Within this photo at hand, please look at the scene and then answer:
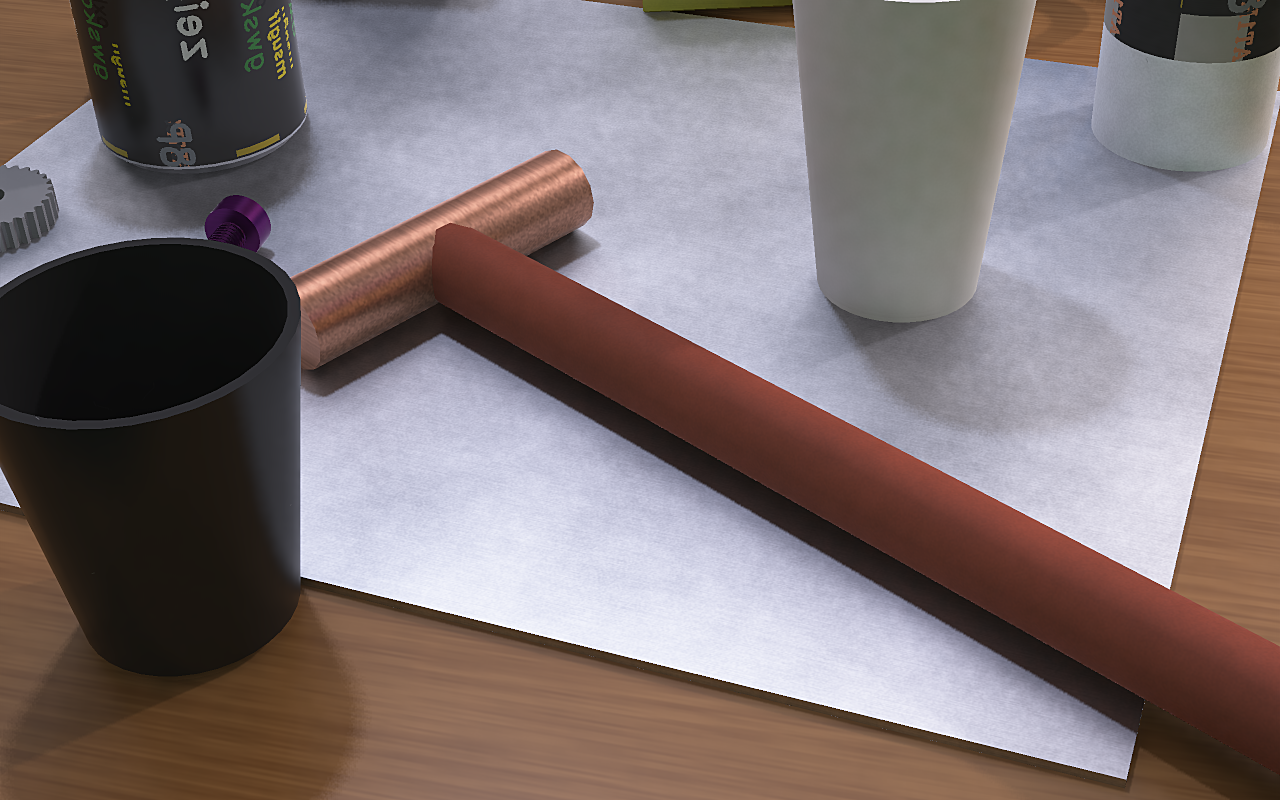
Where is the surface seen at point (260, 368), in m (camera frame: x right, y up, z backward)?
(-0.082, 0.007, -0.403)

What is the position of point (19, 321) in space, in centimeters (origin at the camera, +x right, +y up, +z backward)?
(-14.6, 1.8, -43.6)

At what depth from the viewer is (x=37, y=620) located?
0.467m

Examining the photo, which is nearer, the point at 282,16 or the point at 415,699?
the point at 415,699

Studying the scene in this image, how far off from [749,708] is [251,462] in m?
0.128

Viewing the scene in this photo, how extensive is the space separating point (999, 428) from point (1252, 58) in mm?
179

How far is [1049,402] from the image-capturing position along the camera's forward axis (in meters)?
0.523

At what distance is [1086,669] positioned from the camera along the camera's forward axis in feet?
1.435

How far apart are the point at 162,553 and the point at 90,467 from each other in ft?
0.099

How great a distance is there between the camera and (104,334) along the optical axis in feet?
1.488

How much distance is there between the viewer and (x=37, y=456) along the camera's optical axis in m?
0.397

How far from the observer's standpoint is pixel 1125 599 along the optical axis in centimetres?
42.0

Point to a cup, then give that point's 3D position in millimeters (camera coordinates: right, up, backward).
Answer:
(173, 485), at (-101, -19, -403)

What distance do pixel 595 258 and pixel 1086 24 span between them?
0.832 feet

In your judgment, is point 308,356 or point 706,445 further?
point 308,356

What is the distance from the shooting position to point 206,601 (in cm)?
43.0

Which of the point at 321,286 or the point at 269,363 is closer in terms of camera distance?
the point at 269,363

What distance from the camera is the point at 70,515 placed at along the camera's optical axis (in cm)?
40.8
